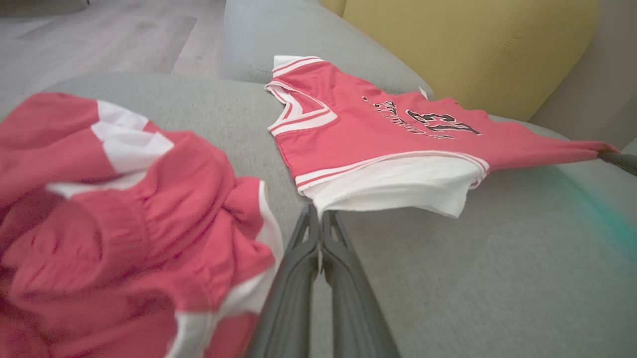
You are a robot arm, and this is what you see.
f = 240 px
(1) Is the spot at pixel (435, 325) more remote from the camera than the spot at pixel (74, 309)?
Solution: Yes.
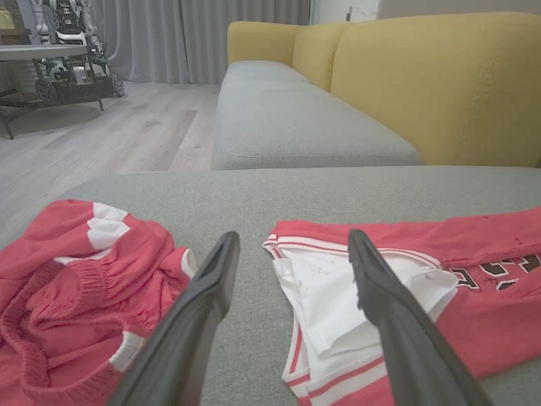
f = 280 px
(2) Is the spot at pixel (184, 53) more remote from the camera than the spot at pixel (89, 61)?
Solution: Yes.
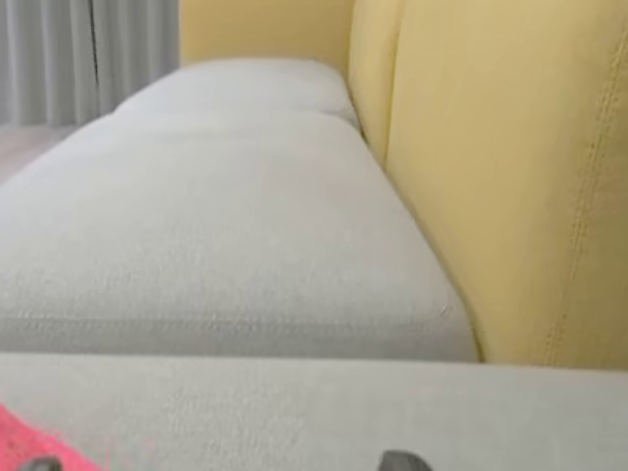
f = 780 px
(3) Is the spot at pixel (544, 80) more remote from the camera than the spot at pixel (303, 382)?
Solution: Yes.
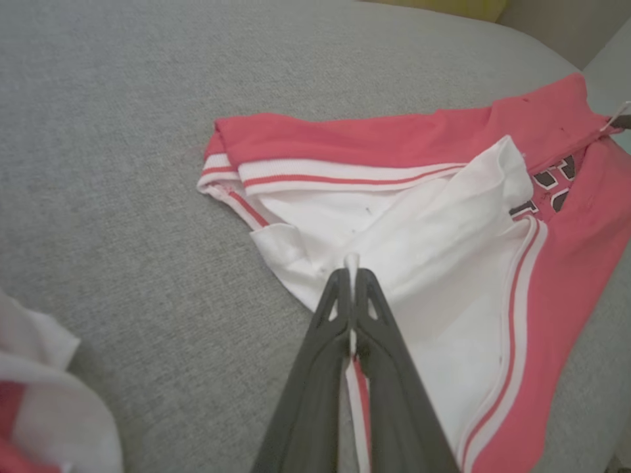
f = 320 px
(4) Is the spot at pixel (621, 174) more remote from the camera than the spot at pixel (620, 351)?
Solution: Yes.
